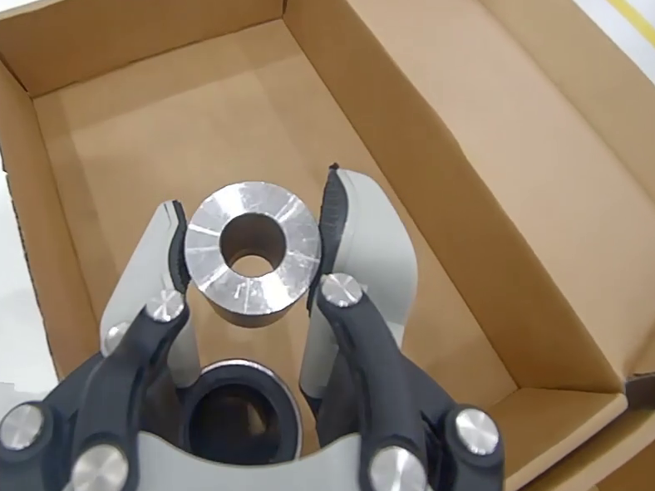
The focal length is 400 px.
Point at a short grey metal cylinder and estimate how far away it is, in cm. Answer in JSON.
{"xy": [241, 220], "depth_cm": 11.5}
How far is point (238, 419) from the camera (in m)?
0.15
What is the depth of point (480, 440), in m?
0.07
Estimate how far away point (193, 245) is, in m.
0.11
